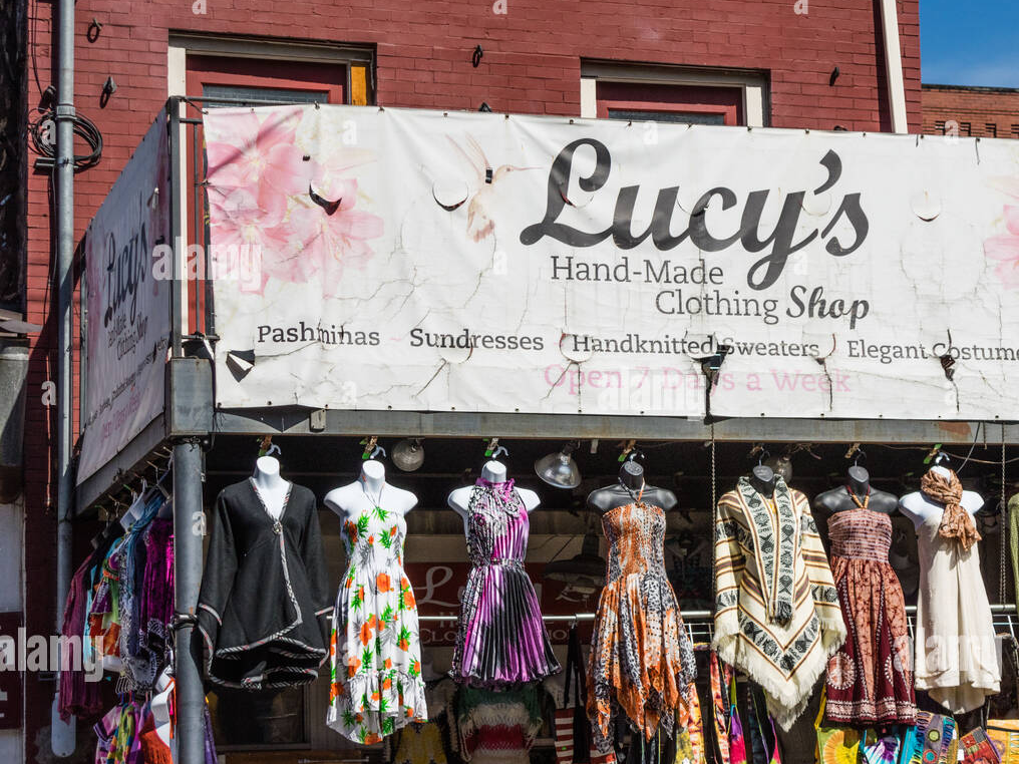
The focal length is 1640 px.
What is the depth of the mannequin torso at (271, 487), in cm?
893.8
